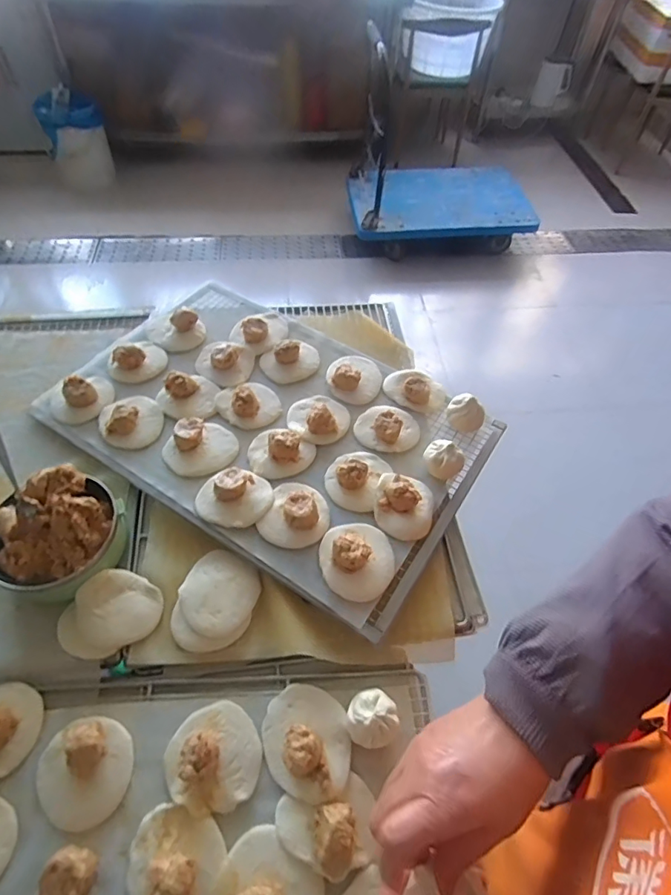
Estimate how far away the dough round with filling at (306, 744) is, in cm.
49.4
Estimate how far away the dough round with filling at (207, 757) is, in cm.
48.0
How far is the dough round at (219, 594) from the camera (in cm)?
57.3
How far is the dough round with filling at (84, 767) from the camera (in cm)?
47.0
